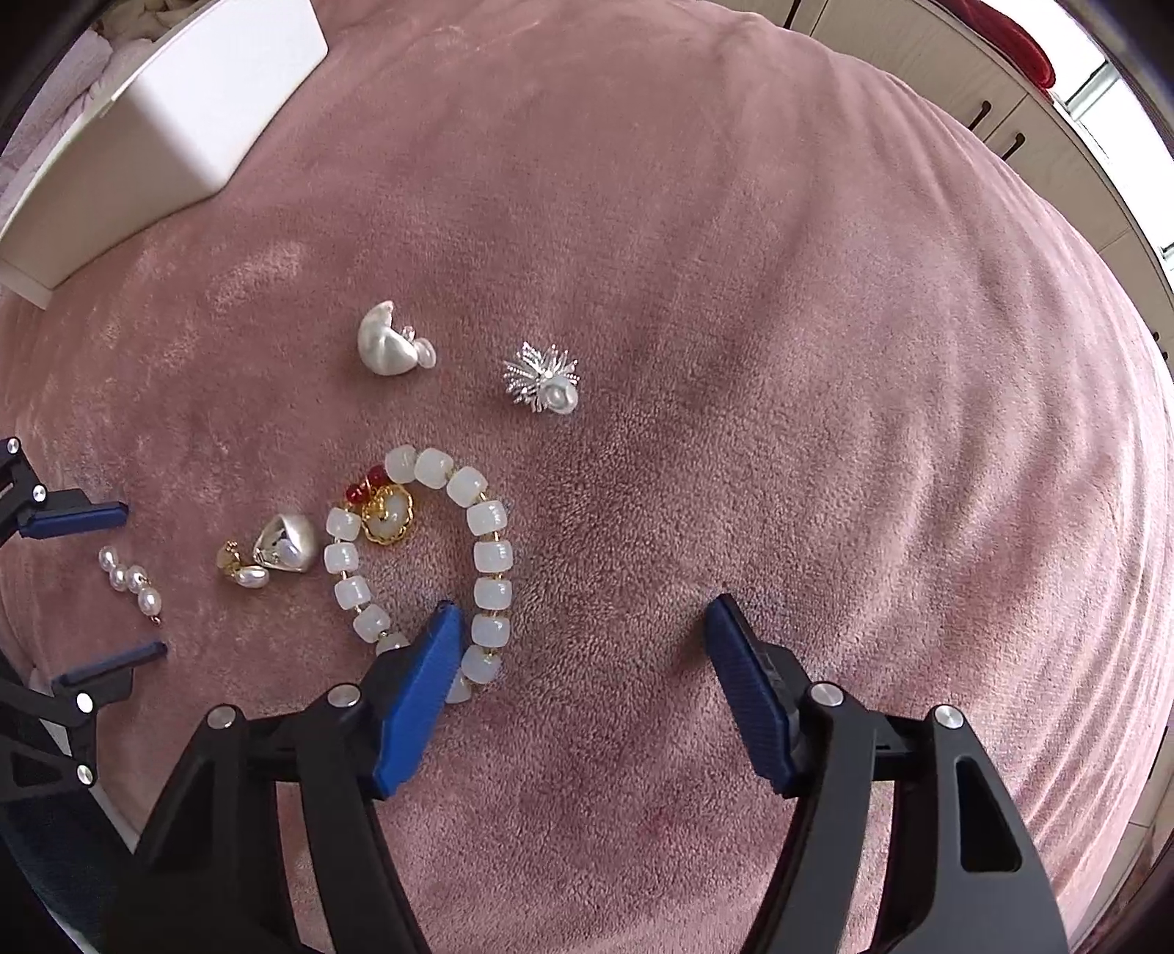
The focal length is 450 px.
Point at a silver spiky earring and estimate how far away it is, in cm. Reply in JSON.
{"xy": [544, 376], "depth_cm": 12.0}
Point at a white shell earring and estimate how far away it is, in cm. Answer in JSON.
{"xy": [386, 342], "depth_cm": 11.7}
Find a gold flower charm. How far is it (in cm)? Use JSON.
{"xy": [387, 516], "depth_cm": 11.7}
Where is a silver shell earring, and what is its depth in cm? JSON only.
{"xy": [285, 545], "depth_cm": 11.0}
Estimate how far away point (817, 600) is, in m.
0.114
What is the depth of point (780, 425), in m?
0.121
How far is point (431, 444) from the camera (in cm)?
12.0
